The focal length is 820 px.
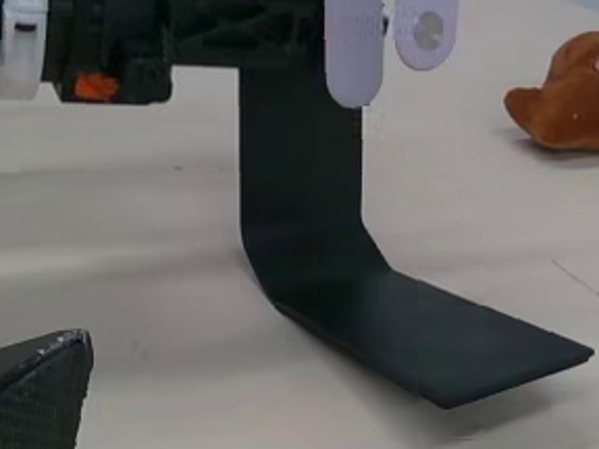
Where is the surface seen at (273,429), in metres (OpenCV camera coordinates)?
(-0.007, 0.055, 0.215)

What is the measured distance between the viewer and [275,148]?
269 millimetres

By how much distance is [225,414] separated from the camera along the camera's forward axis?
0.218 meters

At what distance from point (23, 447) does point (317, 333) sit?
18.1cm

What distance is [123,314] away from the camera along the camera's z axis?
255mm

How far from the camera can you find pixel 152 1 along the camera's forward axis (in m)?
0.222

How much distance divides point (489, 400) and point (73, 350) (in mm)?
169

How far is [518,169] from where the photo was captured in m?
0.408

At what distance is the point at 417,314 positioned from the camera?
0.857 feet

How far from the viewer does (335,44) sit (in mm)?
238

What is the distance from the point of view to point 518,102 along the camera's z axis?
1.456 ft

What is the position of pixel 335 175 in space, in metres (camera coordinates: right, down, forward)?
(0.012, -0.016, 0.280)

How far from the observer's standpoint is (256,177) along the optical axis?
27.3 centimetres

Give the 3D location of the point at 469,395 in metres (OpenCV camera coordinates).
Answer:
(0.045, 0.046, 0.216)

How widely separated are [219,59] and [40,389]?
0.164 m
